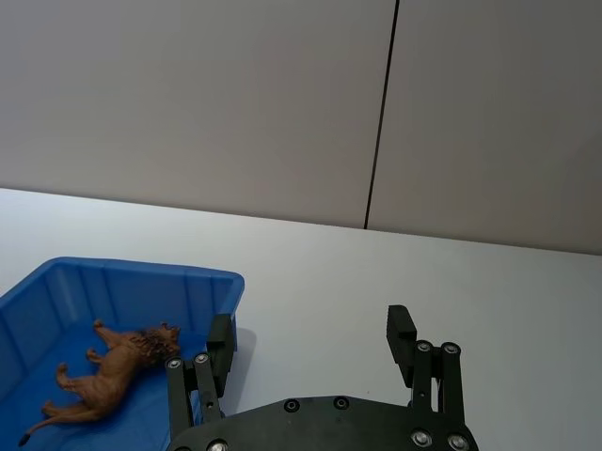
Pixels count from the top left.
Tell me if the surface at (398, 147) is beyond 300 mm from the camera. -> Yes.
If you stretched a string from the surface at (386, 378) straight to the surface at (398, 147), how long would it be? Reply in plain English. -> Just about 299 mm.
Please give distance of the surface at (407, 85) from the surface at (218, 103). Reply in plain English. -> My estimate is 248 mm.
Checking: how far is the surface at (386, 378) from my camera right now? Reply in plain English. -> Estimated at 319 mm.
Verify: the surface at (287, 338) has smaller depth from the camera than the surface at (529, 98). -> Yes.
